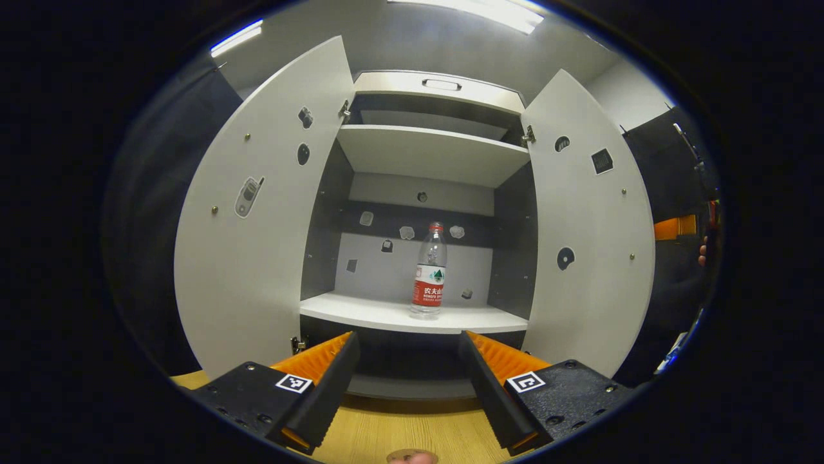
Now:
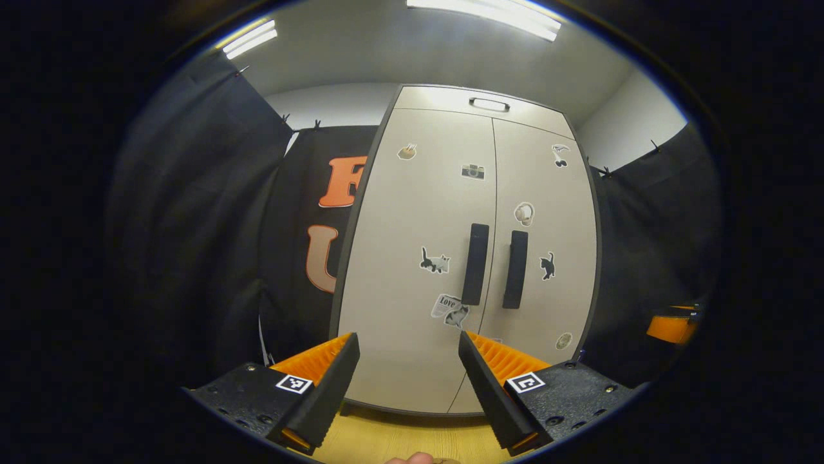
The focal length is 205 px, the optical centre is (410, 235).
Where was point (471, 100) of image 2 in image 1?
[424, 81]
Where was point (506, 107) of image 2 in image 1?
[457, 86]
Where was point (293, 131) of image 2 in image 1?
hidden
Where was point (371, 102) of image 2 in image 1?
hidden
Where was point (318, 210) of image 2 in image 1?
hidden
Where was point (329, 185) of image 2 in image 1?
hidden
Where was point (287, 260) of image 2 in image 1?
hidden
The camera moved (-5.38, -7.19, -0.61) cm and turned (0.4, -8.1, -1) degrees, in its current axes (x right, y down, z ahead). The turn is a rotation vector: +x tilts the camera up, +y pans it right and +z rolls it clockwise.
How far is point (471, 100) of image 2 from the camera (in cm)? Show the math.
Match in image 1: (424, 81)
Lens distortion: too large to triangulate
Depth ≈ 43.0 cm
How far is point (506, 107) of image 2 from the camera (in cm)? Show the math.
Match in image 1: (457, 86)
Lens distortion: too large to triangulate
Depth ≈ 41.6 cm
